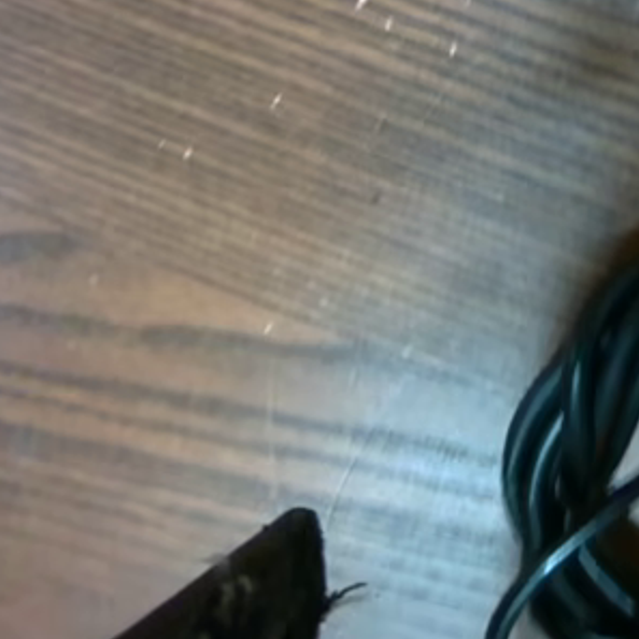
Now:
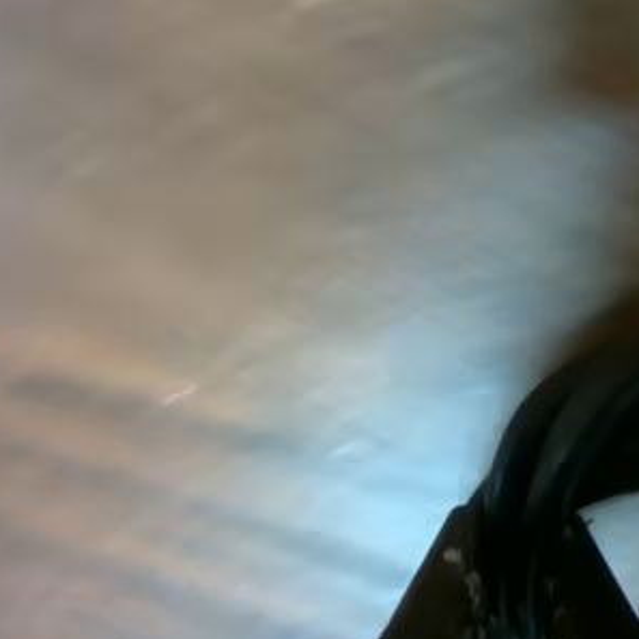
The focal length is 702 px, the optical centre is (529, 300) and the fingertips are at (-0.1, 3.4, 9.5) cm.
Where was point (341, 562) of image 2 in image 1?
[408, 448]
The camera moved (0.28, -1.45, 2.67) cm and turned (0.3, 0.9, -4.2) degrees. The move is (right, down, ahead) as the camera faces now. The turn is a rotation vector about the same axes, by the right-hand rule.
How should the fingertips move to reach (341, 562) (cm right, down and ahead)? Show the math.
Same point in image 1: (408, 448)
Lens distortion: small
Without the rotation = (408, 448) rotated by (-0.3, -0.9, 4.2) degrees = (386, 443)
Parallax in y = 443 − 562 = -119 px
Pixels from centre = 443 − 300 = 143 px
Depth = (focal length × move down − pixels from centre × move ahead) / parallax = (702 × (-1.45) − 143 × 2.67) / (-119) = (-1017.9 − 381.81) / (-119) = -1399.71 / (-119) = 11.8 cm
Right of the camera = (x − centre x) × depth / focal length = (341 − 529) × 11.8 / 702 = -3.2 cm
Down from the camera = (y − centre y) × depth / focal length = (562 − 300) × 11.8 / 702 = 4.4 cm
Offset = (right, down, depth) − fingertips = (-3.2, 4.4, 11.8) − (-0.1, 3.4, 9.5) = (-3.1, 1.0, 2.3) cm
Between the fingers? no
